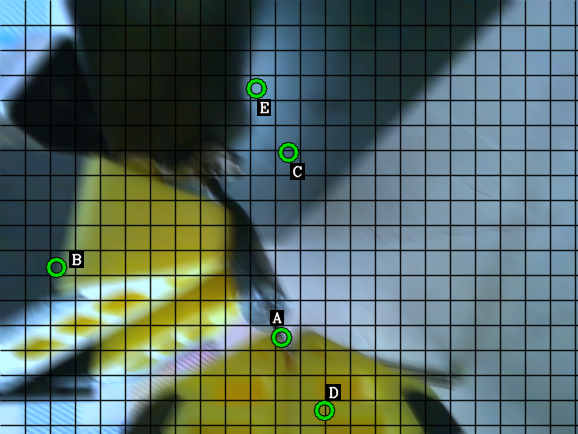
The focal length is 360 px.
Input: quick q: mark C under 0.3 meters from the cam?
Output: yes
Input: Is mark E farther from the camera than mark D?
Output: yes
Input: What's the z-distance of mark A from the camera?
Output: 0.084 meters
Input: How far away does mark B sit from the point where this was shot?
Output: 0.073 meters
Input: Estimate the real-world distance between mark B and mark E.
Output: 0.060 meters
